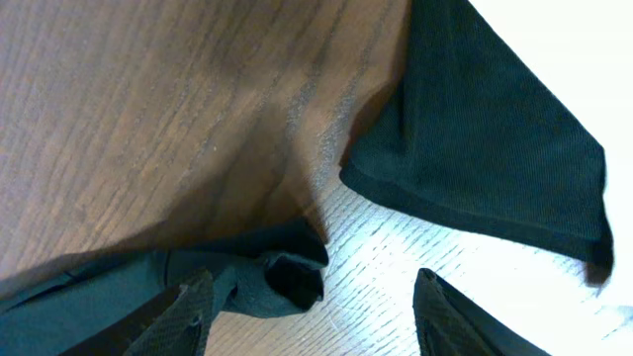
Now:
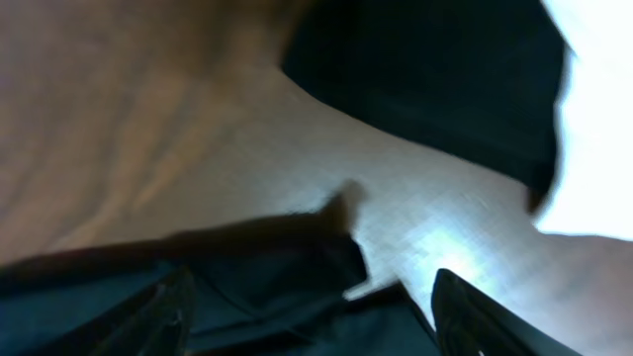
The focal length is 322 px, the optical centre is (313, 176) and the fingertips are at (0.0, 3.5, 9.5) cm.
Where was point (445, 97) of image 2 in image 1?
[494, 195]
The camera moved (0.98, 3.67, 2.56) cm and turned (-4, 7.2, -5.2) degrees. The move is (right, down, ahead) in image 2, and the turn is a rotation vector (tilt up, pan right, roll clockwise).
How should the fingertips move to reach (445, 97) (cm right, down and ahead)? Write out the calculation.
Same point in image 1: (494, 195)
Lens distortion: small
With the camera's turn undone = (494, 195) rotated by (4, -7.2, 5.2) degrees = (442, 186)
Parallax in y = 186 - 97 = 89 px
Pixels from centre = 186 - 176 = 10 px
Depth = (focal length × move down - pixels from centre × move ahead) / parallax = (322 × 3.67 - 10 × 2.56) / 89 = (1181.74 - 25.6) / 89 = 1156.14 / 89 = 13.0 cm
Right of the camera = (x - centre x) × depth / focal length = (445 - 313) × 13.0 / 322 = 5.3 cm
Down from the camera = (y - centre y) × depth / focal length = (97 - 176) × 13.0 / 322 = -3.2 cm
From the fingertips = (right, down, depth) - fingertips = (5.3, -3.2, 13.0) - (0.0, 3.5, 9.5) = (5.3, -6.7, 3.5) cm
Between the fingers? no
